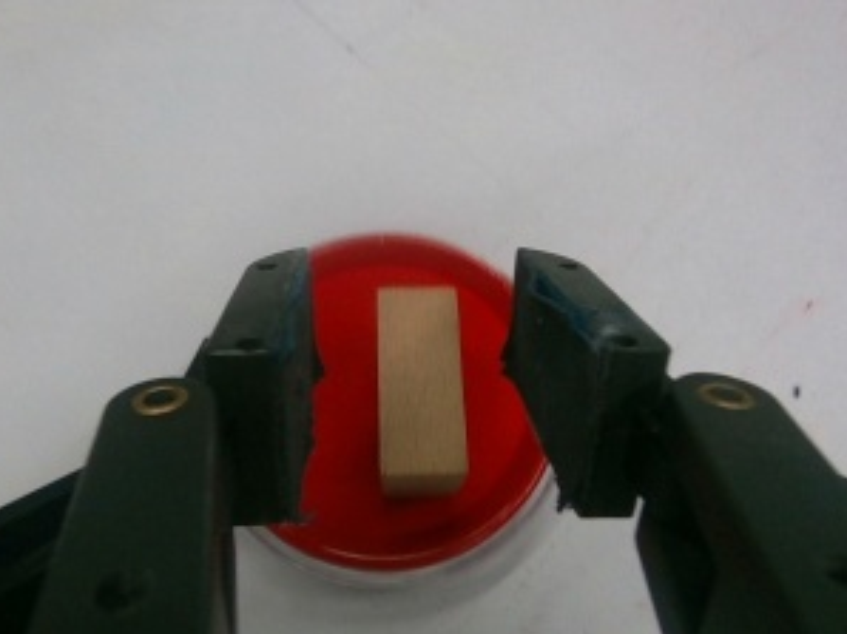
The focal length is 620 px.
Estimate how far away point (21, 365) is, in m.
0.156
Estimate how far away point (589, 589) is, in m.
0.131
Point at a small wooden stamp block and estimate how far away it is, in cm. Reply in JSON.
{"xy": [424, 388], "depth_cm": 11.0}
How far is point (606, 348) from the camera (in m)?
0.078
